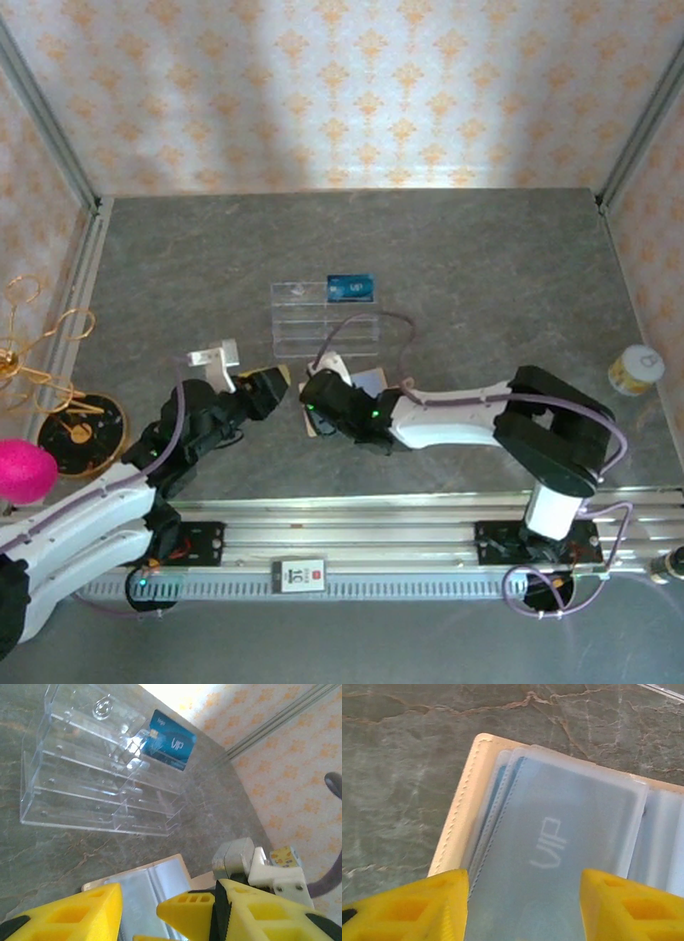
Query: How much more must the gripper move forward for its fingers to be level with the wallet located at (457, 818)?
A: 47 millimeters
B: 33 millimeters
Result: B: 33 millimeters
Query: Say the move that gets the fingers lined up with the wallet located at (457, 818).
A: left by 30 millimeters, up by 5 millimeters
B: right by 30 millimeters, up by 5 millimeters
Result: A: left by 30 millimeters, up by 5 millimeters
